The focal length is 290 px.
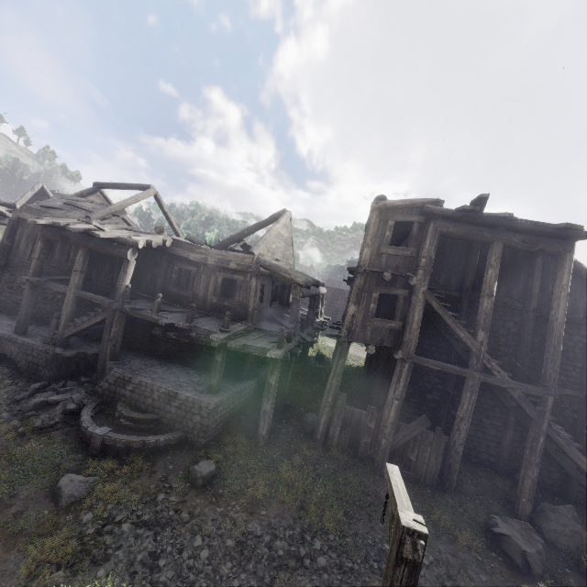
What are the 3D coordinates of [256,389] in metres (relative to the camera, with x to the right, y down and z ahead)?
(-1.76, 4.55, 13.93)

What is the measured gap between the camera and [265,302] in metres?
15.3

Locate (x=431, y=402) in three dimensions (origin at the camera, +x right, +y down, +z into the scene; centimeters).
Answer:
(588, 463, 1249)

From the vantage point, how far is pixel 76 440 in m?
9.45

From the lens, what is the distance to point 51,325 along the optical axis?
12656 millimetres

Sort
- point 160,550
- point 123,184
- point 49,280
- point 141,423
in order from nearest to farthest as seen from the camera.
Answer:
point 160,550
point 141,423
point 49,280
point 123,184

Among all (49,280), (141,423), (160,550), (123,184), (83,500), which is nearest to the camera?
(160,550)

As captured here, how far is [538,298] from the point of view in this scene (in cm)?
1209

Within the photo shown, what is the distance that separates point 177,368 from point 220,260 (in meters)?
5.21

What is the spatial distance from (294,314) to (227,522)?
7417mm

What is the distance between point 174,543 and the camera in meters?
6.98

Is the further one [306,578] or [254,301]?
[254,301]

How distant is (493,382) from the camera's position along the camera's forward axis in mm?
10133

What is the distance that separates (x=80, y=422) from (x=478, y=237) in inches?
592

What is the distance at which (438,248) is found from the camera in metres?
12.8

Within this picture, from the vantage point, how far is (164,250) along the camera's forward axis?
14.1 metres

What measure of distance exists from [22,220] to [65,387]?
1105 centimetres

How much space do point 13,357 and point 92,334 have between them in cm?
288

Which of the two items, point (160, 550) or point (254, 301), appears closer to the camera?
point (160, 550)

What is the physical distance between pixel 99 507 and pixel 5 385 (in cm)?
774

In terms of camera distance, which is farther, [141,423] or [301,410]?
[301,410]

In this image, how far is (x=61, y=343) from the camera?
12.5 meters

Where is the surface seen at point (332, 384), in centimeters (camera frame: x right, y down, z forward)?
(148, 346, 1113)
